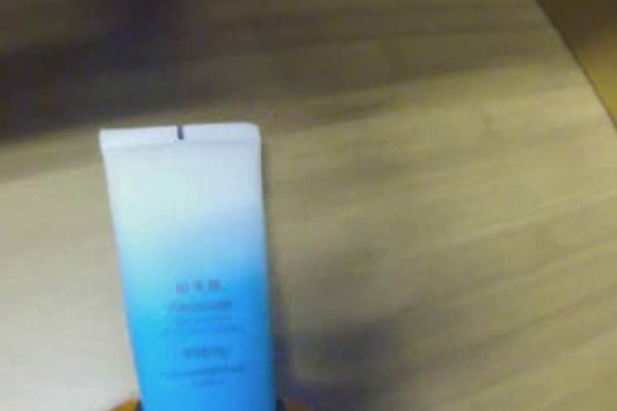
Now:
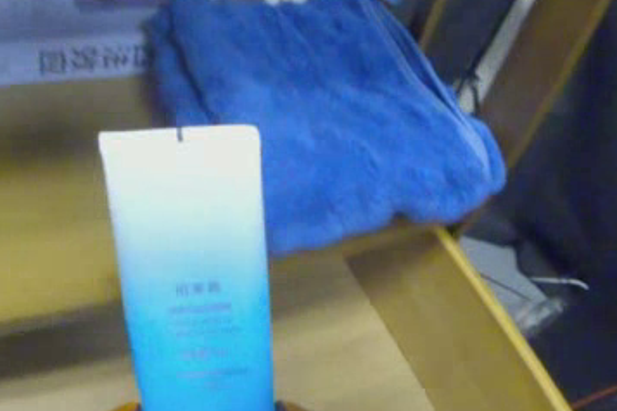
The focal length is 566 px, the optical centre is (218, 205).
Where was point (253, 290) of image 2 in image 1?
moved
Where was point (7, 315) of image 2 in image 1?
out of view
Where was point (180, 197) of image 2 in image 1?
moved
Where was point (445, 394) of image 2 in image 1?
out of view
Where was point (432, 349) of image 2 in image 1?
out of view
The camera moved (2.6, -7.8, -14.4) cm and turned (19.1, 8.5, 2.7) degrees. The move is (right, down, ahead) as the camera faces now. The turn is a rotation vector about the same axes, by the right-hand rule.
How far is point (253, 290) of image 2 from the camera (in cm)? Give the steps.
Match in image 1: it moved, so can't triangulate
Depth ≈ 12.7 cm
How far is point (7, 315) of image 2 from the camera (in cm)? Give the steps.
Match in image 1: out of view, so can't triangulate
Depth ≈ 22.2 cm
